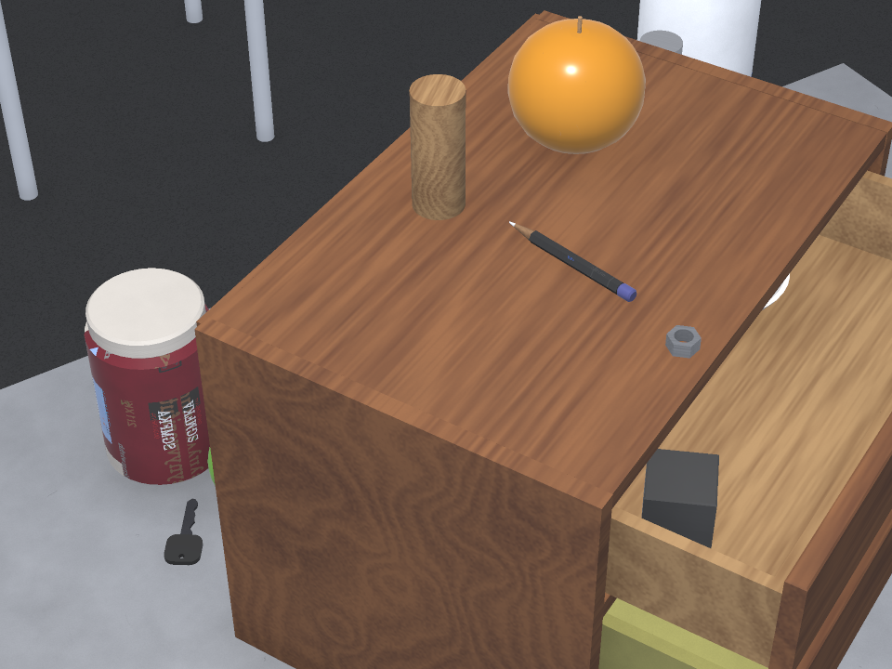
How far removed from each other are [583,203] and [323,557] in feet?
0.843

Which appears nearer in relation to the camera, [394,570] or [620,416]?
[620,416]

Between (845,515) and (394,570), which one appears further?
(394,570)

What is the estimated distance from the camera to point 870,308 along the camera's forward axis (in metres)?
1.110

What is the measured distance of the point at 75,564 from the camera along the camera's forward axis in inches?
47.19

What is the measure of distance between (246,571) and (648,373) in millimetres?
299

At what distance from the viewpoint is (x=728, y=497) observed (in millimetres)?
992

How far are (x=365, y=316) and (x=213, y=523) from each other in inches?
11.86

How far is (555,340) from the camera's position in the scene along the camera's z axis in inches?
38.13

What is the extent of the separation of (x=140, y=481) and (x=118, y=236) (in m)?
1.462

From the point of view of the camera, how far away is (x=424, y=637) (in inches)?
40.58

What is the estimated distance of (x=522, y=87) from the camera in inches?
41.66

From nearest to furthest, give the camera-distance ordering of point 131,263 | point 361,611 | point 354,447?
point 354,447, point 361,611, point 131,263

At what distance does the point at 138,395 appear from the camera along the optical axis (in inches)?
46.75

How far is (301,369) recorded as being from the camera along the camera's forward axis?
95.2 centimetres

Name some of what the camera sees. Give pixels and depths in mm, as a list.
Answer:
- cylinder (438, 146): 1012 mm
- pencil (578, 263): 1006 mm

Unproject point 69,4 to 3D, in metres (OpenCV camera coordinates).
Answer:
(-0.660, -0.578, 3.146)

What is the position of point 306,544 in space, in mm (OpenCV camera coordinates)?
(-81, 121, 1041)
